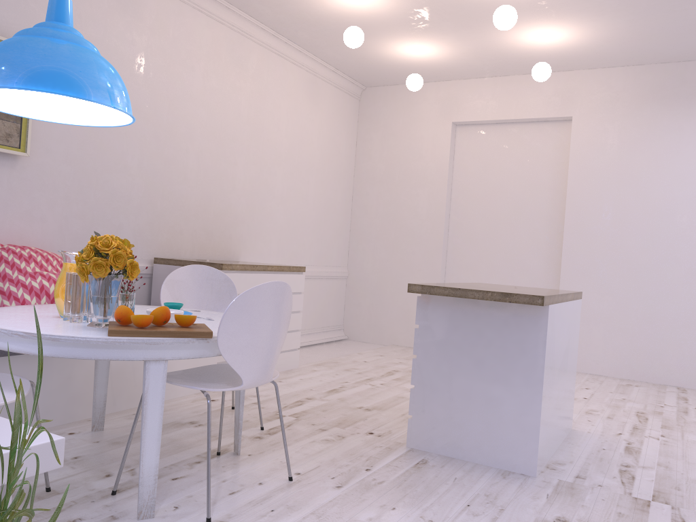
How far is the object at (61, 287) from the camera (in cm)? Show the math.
Edge pixels: (70, 251), (60, 316)
Physical span: about 26.1 cm
Apparent span = sqrt((70 - 60)^2 + (316 - 251)^2) = 66 px
Focal length: about 600 px
Depth = focal length * physical span / apparent span = 600 * 26.1 / 66 = 237.3 cm
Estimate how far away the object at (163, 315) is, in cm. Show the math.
Edge pixels: (146, 311), (182, 313)
Physical span: about 14.6 cm
Apparent span = sqrt((182 - 146)^2 + (313 - 311)^2) = 36 px
Depth = focal length * physical span / apparent span = 600 * 14.6 / 36 = 243.3 cm
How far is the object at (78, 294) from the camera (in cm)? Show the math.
Edge pixels: (76, 272), (72, 322)
Physical span: about 19.2 cm
Apparent span = sqrt((76 - 72)^2 + (322 - 272)^2) = 50 px
Depth = focal length * physical span / apparent span = 600 * 19.2 / 50 = 230.4 cm
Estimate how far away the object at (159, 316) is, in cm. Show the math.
Edge pixels: (114, 316), (195, 316)
Physical span: about 29.0 cm
Apparent span = 195 - 114 = 81 px
Depth = focal length * physical span / apparent span = 600 * 29.0 / 81 = 214.8 cm
